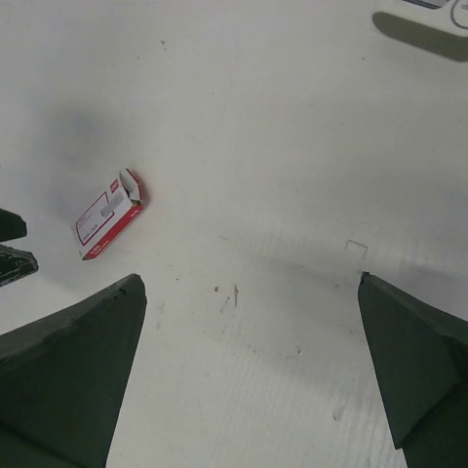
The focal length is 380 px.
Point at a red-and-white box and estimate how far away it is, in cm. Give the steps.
Pixel: (119, 204)
Edges: (79, 248), (140, 181)
Span in pixels = √((140 − 79)² + (248 − 181)²) = 91 px
Actual span ≈ 7.7 cm
Depth = focal length × actual span / span in pixels = 380 × 7.7 / 91 = 32.2 cm
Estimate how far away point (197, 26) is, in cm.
29.6
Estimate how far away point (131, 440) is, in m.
0.29
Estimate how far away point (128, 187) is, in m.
0.30
